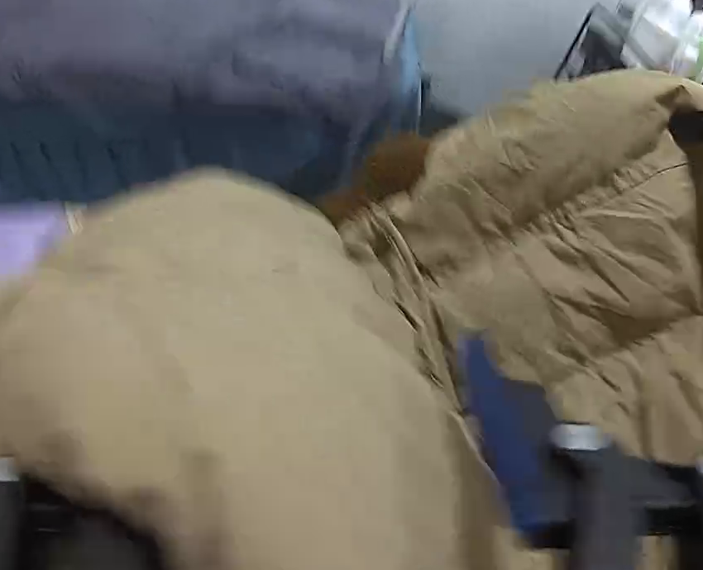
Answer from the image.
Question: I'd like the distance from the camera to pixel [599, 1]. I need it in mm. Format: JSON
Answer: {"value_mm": 1200}

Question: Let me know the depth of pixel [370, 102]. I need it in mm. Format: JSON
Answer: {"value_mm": 866}

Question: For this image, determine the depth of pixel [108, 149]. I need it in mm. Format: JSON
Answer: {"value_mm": 915}

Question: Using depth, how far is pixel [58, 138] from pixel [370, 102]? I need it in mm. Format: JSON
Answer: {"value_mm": 657}

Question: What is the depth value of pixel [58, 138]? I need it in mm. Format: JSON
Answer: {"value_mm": 902}

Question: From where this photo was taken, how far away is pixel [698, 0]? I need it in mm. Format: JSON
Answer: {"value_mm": 1075}

